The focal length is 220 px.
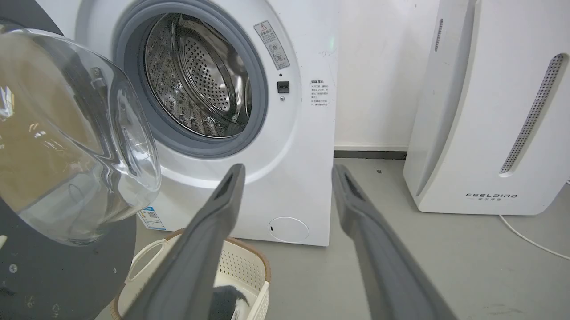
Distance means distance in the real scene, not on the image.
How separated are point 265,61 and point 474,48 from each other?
0.435 metres

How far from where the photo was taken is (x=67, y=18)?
0.394 m

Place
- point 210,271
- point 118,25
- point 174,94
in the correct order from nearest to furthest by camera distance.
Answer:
1. point 210,271
2. point 118,25
3. point 174,94

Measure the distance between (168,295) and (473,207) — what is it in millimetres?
877

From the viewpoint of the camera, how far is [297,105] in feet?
1.387

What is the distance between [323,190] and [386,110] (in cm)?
56.3

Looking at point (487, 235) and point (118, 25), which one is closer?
point (118, 25)

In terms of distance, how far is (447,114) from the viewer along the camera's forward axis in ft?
1.830

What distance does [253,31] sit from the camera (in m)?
0.371

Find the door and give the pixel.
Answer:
[75,133]

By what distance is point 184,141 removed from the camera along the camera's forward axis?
0.547 m

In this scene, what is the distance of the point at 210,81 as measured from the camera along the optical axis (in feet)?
2.626

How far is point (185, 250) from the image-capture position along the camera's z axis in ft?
0.213

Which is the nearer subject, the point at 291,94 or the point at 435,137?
the point at 291,94

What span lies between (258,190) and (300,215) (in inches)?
5.14

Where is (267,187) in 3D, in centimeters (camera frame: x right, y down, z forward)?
(-3.9, 7.5, 53.5)

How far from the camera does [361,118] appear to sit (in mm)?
917

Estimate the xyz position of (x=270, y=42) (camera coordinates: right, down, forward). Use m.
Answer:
(-0.022, -0.197, 0.374)
